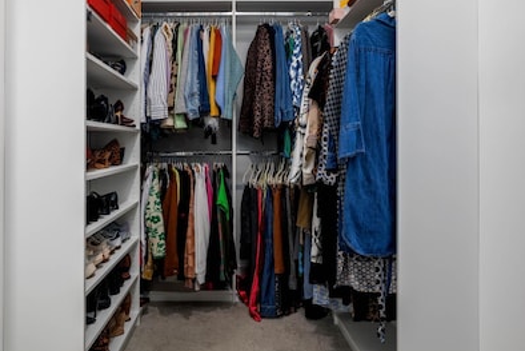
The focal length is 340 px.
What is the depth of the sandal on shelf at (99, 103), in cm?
165.2
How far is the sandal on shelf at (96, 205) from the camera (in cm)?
160.0
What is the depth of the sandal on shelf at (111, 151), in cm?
186.8
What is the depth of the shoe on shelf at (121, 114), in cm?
200.2
